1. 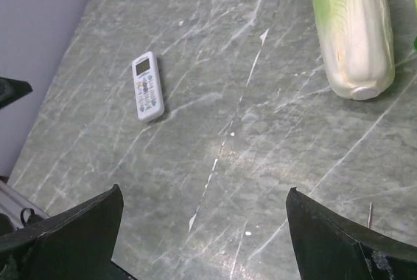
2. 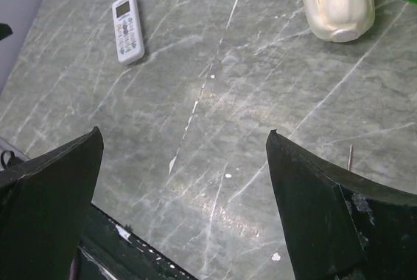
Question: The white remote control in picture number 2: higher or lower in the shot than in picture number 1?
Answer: Higher.

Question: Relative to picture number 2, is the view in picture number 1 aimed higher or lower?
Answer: Higher.

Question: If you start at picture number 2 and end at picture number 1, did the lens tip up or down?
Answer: Up.

